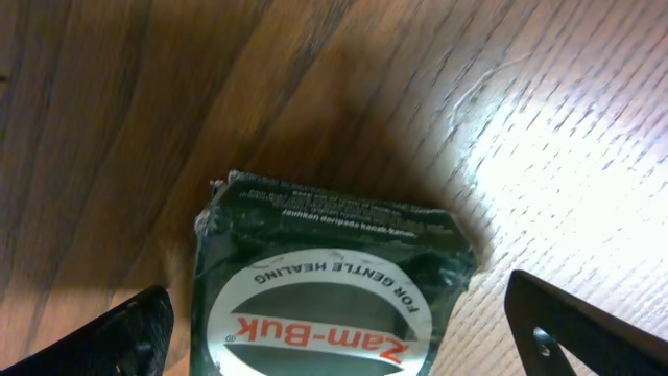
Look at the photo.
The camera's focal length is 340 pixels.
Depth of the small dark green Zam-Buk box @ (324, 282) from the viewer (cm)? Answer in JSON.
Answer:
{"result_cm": 8.0}
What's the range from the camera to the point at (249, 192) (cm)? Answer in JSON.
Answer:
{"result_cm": 8.1}
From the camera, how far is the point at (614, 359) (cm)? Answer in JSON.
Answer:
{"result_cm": 5.9}
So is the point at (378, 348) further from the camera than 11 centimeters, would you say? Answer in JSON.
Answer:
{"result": false}
